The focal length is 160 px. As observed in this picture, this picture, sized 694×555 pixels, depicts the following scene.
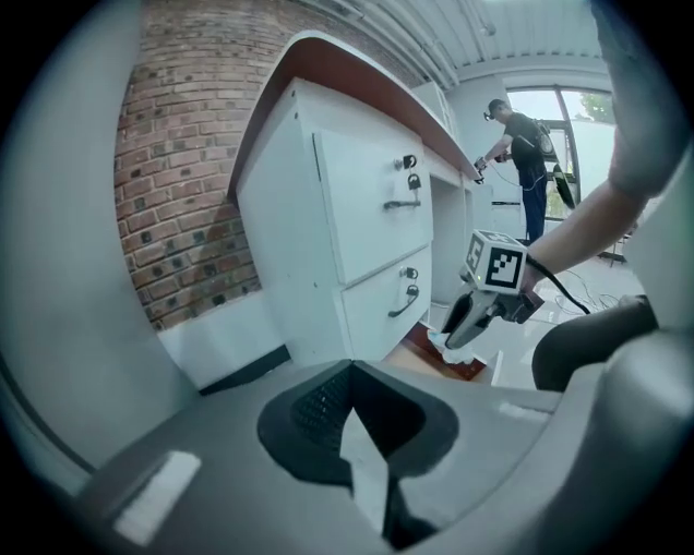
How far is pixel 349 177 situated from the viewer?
0.174 meters

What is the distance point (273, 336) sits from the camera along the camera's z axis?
0.620m

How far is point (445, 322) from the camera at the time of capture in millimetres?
292

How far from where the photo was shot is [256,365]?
1.920 feet

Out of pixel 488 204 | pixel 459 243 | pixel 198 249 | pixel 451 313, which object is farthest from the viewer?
pixel 488 204

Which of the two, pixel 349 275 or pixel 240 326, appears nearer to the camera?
pixel 349 275

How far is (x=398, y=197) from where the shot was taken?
0.806ft

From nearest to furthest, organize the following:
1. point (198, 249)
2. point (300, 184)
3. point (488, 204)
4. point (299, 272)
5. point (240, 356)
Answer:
point (300, 184), point (299, 272), point (198, 249), point (240, 356), point (488, 204)

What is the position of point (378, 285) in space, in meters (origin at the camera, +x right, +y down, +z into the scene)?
(0.048, 0.012, 0.249)

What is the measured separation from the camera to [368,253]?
216mm

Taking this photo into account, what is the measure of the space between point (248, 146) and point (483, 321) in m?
0.491

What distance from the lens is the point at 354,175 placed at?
17.8cm

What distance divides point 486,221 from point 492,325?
105.2 cm

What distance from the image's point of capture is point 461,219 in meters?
0.700

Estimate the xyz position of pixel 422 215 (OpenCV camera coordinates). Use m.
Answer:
(0.161, -0.133, 0.321)

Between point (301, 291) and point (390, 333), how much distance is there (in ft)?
0.596

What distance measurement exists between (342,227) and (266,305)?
539mm

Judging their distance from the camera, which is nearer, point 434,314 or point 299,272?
point 299,272

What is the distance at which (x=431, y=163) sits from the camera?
15.09 inches

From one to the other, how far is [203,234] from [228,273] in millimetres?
164

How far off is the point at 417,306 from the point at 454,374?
0.270 m

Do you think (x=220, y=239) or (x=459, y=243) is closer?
(x=220, y=239)

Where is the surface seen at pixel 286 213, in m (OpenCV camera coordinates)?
(-0.085, -0.090, 0.215)
